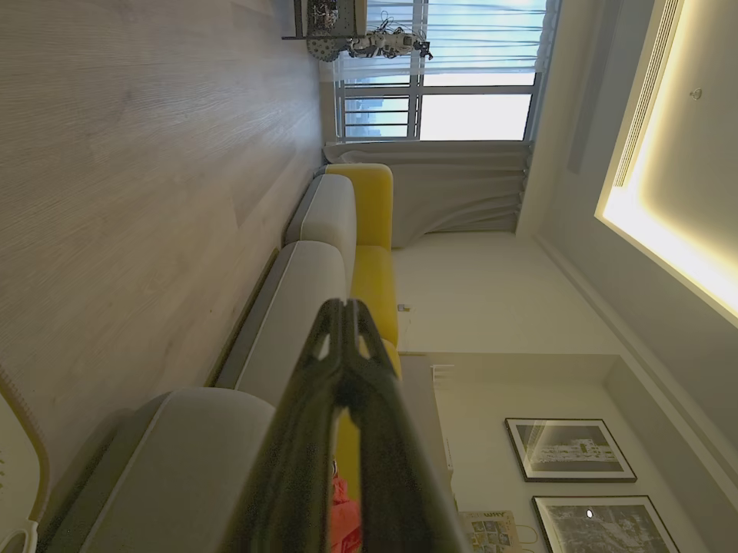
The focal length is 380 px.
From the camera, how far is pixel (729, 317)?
Measured from the camera, pixel (729, 317) is 2.145 m away.
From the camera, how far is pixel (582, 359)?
Measured from the camera, pixel (582, 359) is 2.669 m away.
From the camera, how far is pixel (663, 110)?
Measured from the camera, pixel (663, 110) is 2.825 m away.
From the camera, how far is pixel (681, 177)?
Measured from the camera, pixel (681, 177) is 2.708 m away.
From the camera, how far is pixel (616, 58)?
Measured from the camera, pixel (616, 58) is 3.090 m away.
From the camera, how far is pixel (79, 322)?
Measured from the camera, pixel (79, 322) is 0.617 m away.
